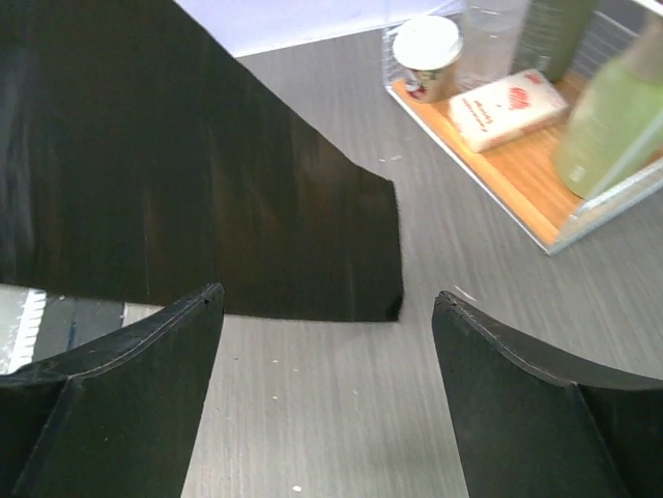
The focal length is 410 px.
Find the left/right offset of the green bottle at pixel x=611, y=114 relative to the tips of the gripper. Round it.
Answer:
24 cm to the right, approximately.
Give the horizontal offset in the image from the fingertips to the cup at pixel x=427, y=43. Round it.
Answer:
It's 11 cm to the right.
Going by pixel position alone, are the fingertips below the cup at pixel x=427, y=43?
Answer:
Yes.
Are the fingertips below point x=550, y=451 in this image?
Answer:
No.
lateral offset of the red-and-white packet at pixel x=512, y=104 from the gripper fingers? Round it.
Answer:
Best guess: 20 cm to the right.
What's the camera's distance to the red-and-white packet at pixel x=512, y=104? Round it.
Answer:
45 cm.
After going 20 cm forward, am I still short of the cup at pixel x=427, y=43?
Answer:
Yes.
